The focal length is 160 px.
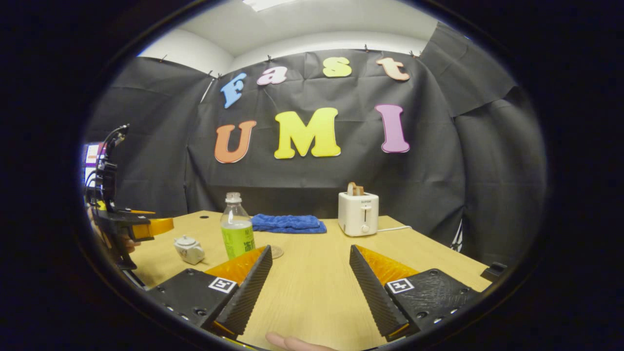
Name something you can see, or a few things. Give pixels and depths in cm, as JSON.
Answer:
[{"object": "toaster", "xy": [358, 219], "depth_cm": 49.2}]

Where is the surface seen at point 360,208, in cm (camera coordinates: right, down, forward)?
(15.3, 10.8, 49.0)

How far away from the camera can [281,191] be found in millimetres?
803

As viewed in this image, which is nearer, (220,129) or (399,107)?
(399,107)

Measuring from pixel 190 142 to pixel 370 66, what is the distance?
5.268ft

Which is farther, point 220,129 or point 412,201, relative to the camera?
point 220,129

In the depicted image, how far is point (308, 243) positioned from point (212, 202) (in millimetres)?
822

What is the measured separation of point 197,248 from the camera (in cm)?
25.5

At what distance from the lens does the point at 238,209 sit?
25.4 cm

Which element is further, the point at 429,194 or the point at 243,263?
the point at 429,194

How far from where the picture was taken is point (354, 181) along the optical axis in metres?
0.729

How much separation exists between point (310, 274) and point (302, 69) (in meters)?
1.322

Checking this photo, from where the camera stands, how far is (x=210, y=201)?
0.921 m

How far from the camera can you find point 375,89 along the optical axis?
2.473 ft

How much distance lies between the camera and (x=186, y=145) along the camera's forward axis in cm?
96.4

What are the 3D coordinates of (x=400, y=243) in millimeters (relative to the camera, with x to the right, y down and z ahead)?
(273, 227, 401)

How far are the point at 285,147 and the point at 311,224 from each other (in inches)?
19.18

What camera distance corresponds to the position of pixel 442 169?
1.949 ft
